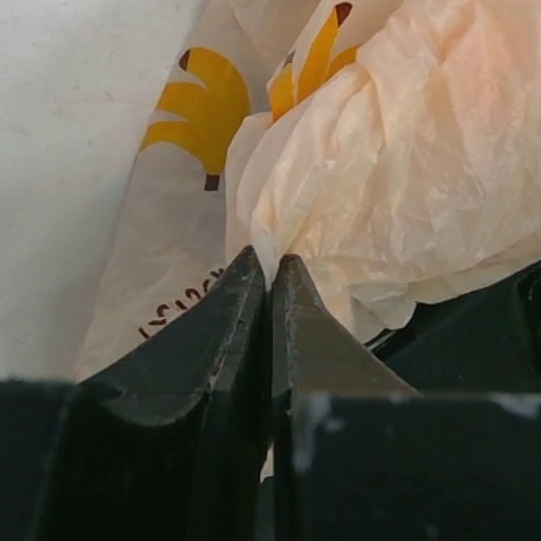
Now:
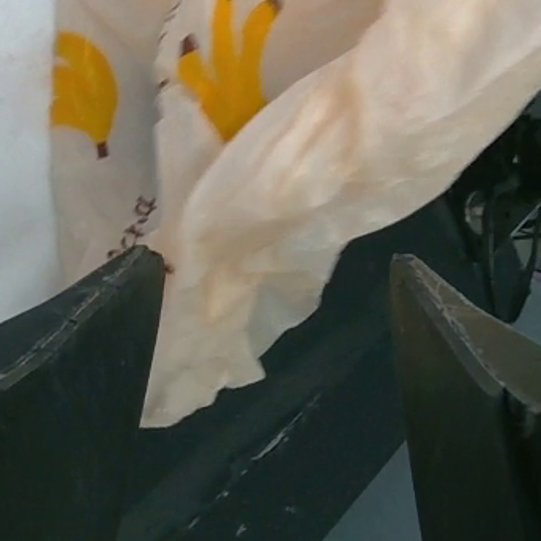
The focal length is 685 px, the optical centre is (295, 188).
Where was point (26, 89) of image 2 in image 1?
[118, 131]
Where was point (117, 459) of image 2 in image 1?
on the gripper
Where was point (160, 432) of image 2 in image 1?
hidden
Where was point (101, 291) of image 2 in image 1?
on the gripper
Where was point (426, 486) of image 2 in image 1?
on the gripper
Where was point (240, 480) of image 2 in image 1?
out of view
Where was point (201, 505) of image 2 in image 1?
out of view
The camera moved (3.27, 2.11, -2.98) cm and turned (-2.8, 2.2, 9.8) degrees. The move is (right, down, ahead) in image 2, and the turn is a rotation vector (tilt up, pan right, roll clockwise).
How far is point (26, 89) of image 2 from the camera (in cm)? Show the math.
Match in image 1: (118, 131)
Lens distortion: small
Without the rotation = (118, 131) rotated by (2.8, -2.2, -9.8) degrees = (79, 130)
Parallax in x = 79 - 26 = 53 px
Pixels from centre = 79 - 295 = -216 px
Depth = (focal length × move right - pixels from centre × move ahead) / parallax = (685 × 3.27 - (-216) × (-2.98)) / 53 = (2239.95 - 643.68) / 53 = 1596.27 / 53 = 30.1 cm
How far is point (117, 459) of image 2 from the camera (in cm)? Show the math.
Match in image 1: it moves with the camera, so can't triangulate
Depth ≈ 11.7 cm
